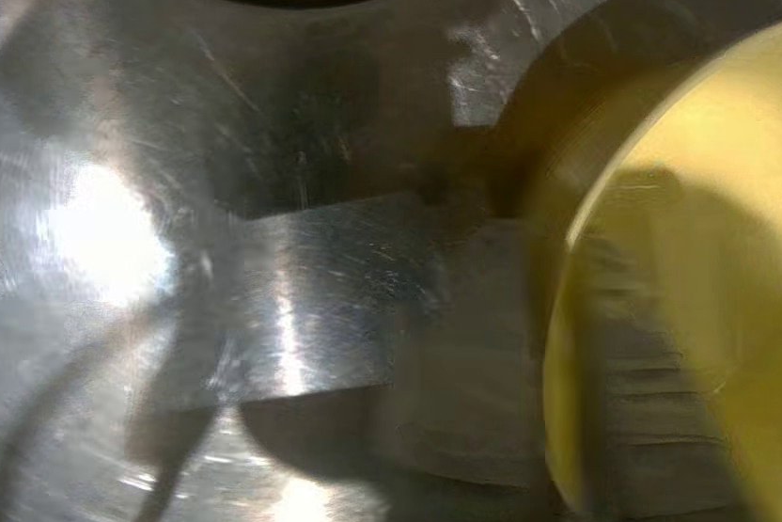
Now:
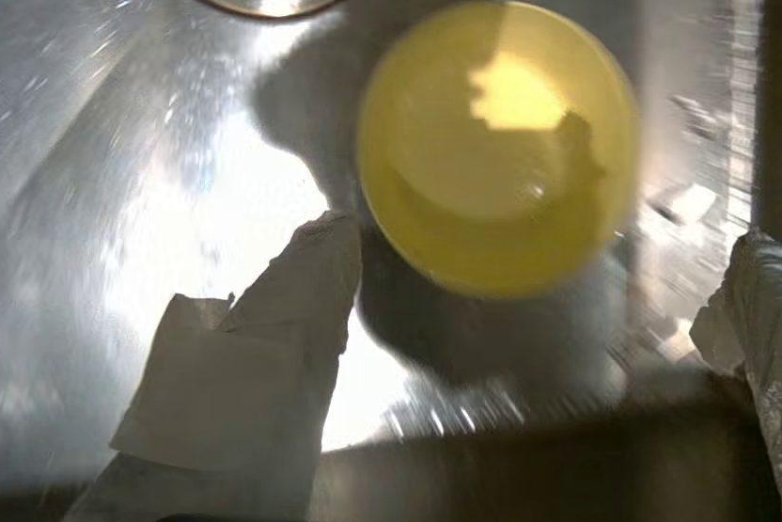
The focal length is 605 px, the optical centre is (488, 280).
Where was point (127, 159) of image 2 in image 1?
[16, 275]
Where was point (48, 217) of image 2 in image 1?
out of view
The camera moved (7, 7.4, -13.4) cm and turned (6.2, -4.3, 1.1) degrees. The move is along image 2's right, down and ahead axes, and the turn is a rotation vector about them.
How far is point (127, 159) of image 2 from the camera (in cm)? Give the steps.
Same point in image 1: (16, 275)
Lens distortion: too large to triangulate
Depth by eye ≈ 28.3 cm
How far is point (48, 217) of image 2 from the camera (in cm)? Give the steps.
Same point in image 1: out of view, so can't triangulate
Depth by eye ≈ 28.1 cm
